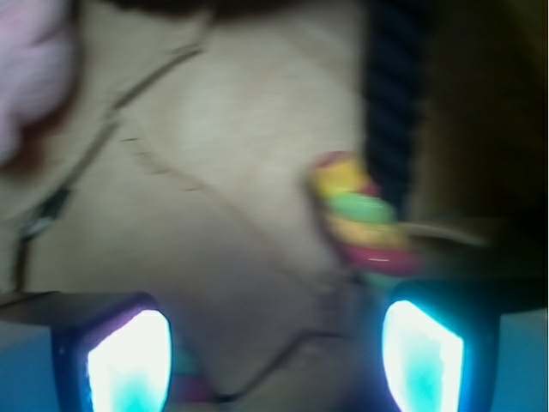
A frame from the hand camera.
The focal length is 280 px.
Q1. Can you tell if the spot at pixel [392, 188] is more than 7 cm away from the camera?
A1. yep

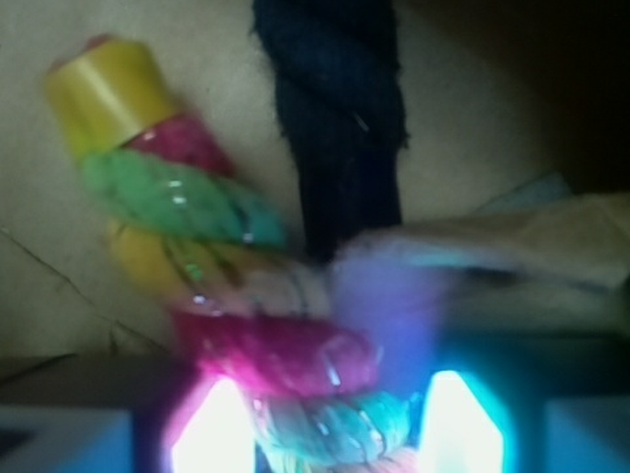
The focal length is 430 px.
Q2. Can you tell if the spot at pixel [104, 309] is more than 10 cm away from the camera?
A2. nope

